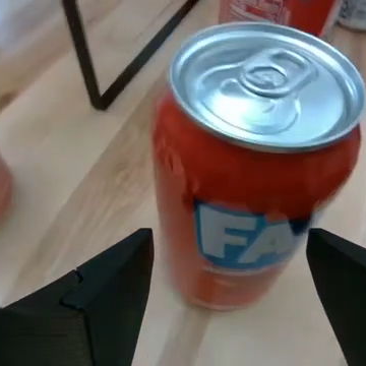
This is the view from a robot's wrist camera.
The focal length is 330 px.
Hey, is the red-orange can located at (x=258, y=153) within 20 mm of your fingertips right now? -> No
